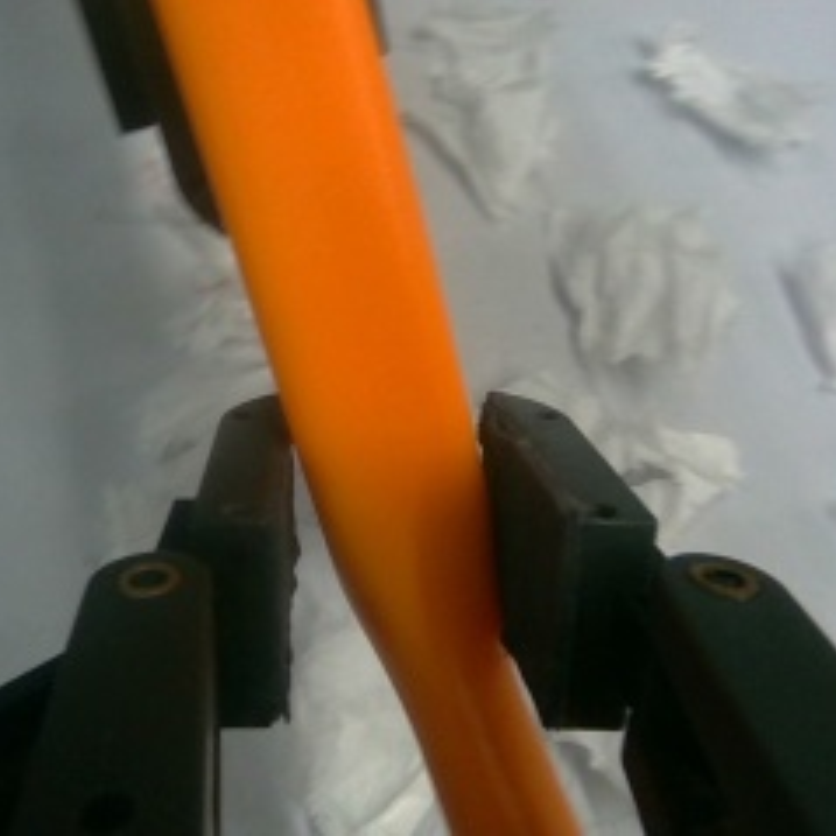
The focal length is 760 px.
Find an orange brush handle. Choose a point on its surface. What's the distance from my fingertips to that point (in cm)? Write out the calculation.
Where the fingertips would meet: pixel (380, 473), depth ≈ 11.2 cm
Orange brush handle: pixel (288, 103), depth ≈ 7.8 cm
Forward = object depth − fingertip depth = 7.8 − 11.2 = -3.4 cm
Right of the fingertips ≈ -1.2 cm
Down from the fingertips ≈ -4.1 cm
Total distance = √(forward² + right² + down²) = √((-3.4)² + (-1.2)² + (-4.1)²) = 5.5 cm
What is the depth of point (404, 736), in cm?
16.7
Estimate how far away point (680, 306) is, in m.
0.199
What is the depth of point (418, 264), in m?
0.084
